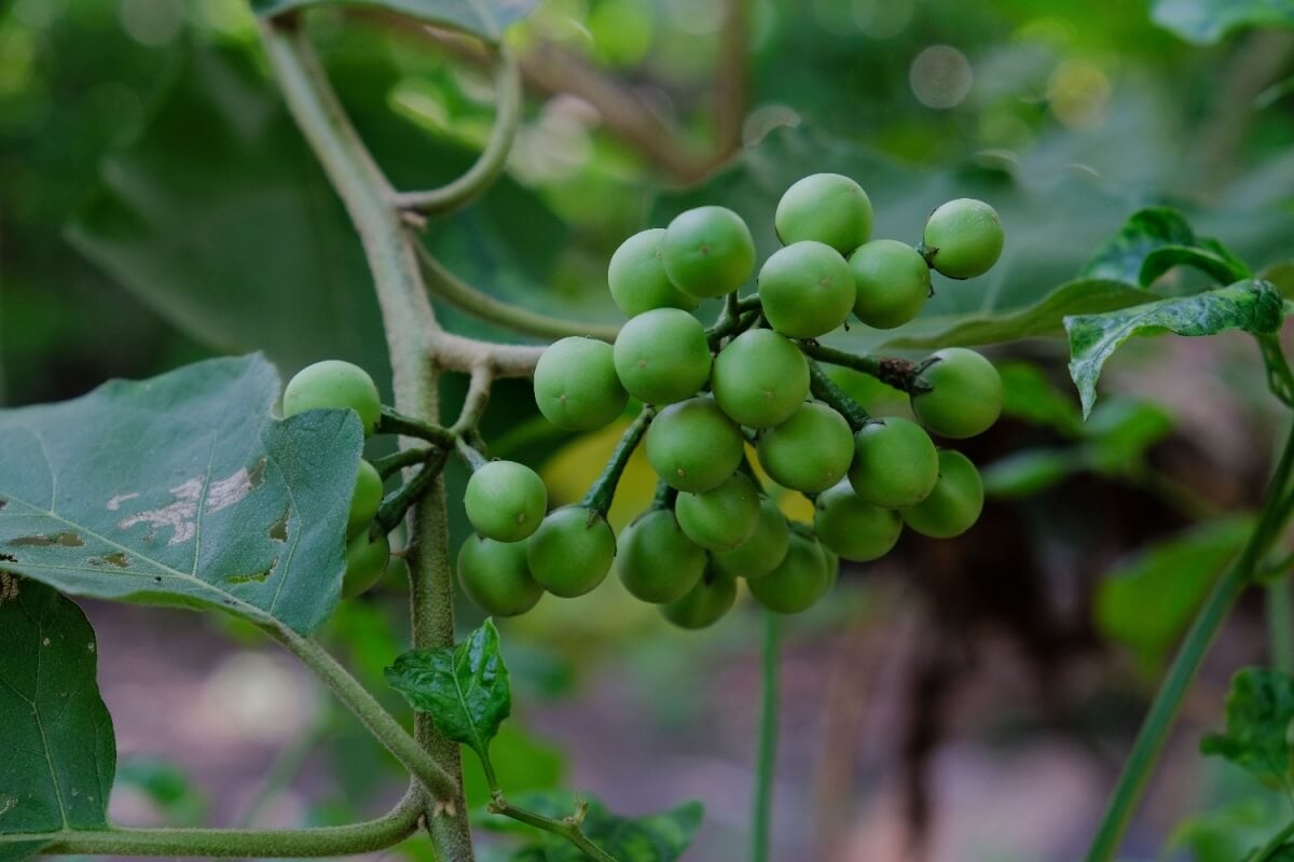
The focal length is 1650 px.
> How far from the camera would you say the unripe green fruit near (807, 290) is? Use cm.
The distance from the camera to the unripe green fruit near (807, 290) is 21.3 centimeters.
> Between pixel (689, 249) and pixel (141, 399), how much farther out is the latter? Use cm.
Relative to the camera, pixel (141, 399) is deeper than pixel (689, 249) by 4.5 centimeters.
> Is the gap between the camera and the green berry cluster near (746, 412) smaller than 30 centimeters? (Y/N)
Y.
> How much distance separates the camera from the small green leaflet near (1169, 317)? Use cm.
The estimated depth of the small green leaflet near (1169, 317) from the camera is 22.8 centimeters.
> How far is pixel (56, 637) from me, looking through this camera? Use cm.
Pixel (56, 637) is at a depth of 23.6 centimeters.
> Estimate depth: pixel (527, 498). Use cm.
Pixel (527, 498) lies at roughly 22.3 centimeters from the camera.
